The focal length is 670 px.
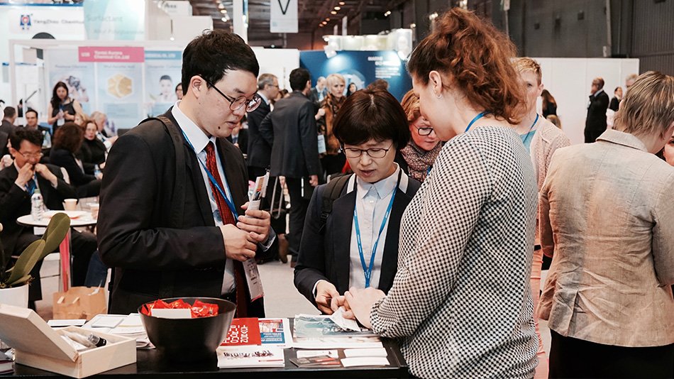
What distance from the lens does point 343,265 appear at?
6.84ft

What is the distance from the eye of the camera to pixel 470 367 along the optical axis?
4.70 ft

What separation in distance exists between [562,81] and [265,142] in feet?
27.6

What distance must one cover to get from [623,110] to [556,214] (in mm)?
413

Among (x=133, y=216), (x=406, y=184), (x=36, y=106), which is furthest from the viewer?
(x=36, y=106)

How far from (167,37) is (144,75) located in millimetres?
2270

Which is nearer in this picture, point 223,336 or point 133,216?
point 223,336

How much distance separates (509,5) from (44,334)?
17343 millimetres

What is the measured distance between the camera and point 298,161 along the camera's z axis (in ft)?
21.2

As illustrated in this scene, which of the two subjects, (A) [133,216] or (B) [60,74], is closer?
(A) [133,216]

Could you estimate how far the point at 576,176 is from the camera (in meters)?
2.26

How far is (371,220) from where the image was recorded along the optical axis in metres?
2.10

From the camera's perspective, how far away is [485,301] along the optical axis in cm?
142

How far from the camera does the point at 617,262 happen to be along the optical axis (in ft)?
7.09

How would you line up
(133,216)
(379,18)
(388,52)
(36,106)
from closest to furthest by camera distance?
1. (133,216)
2. (36,106)
3. (388,52)
4. (379,18)

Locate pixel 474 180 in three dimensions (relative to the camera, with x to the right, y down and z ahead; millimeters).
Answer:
(278, -18, 1365)

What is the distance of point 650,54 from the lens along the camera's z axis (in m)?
13.5

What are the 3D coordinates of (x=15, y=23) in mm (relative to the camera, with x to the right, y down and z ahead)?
(-5622, -2901, 11789)

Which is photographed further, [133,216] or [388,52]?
[388,52]

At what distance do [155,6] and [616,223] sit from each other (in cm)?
727

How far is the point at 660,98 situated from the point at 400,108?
85cm

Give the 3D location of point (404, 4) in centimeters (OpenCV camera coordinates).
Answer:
(263, -718, 2614)

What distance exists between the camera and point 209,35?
6.48 feet
